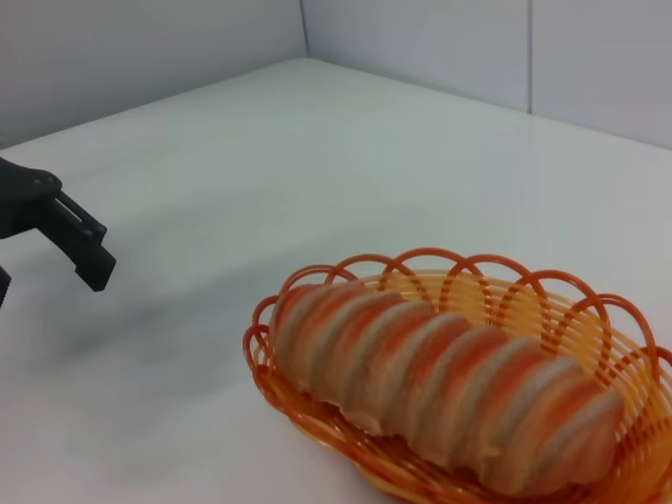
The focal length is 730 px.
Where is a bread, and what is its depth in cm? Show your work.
Position in the image: (476, 399)
Edges: (413, 450), (470, 325)
Size in pixels = sqrt((470 - 413)^2 + (450 - 325)^2) = 137 px
True size ≈ 5.4 cm
Distance = focal length * true size / size in pixels = 730 * 5.4 / 137 = 28.8 cm
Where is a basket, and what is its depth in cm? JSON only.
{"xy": [573, 328], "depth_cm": 31.8}
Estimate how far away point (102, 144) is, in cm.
77.4
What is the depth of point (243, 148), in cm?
69.6
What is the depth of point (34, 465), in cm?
35.2
